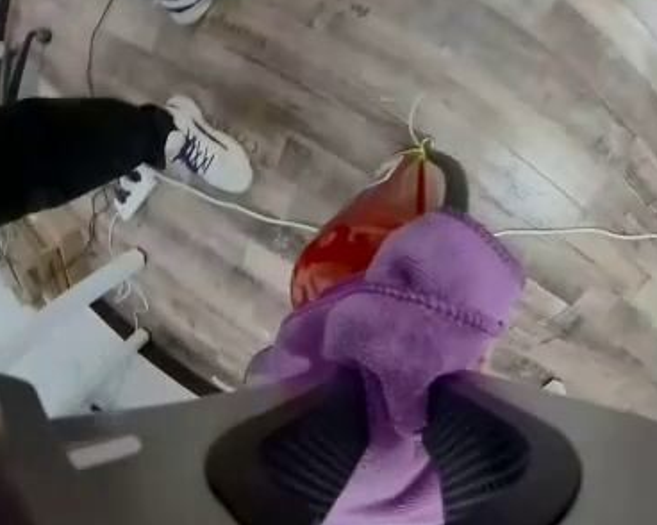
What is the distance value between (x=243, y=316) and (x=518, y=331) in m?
0.812

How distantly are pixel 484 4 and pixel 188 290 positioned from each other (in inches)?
43.16

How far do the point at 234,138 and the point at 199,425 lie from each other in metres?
0.631

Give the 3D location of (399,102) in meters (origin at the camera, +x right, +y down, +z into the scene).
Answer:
(0.117, -0.291, 0.427)

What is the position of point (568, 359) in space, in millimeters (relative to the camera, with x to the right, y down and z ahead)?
(674, 311, 572)

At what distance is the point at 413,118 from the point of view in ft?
1.419

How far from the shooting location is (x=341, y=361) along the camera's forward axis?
104 millimetres

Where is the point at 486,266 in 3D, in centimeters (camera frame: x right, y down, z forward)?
(5.8, 0.3, 8.9)

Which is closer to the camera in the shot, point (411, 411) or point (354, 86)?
point (411, 411)

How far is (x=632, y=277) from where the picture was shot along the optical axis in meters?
0.397

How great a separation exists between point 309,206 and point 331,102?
225mm

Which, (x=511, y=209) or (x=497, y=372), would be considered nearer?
(x=511, y=209)

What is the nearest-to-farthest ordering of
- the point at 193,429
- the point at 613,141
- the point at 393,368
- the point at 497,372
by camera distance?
the point at 193,429, the point at 393,368, the point at 613,141, the point at 497,372

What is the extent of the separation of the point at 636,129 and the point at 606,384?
2.756ft

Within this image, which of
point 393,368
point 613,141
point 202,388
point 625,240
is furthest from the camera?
point 202,388

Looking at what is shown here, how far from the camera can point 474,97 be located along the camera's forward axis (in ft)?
1.225

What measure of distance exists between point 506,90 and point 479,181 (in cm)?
17.9

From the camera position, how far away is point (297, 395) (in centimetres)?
8.2

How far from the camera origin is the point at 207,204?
2.324 ft

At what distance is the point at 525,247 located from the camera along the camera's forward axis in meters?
0.469

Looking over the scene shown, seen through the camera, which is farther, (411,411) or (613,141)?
(613,141)

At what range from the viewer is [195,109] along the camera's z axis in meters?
0.569

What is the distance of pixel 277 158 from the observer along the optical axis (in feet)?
1.865
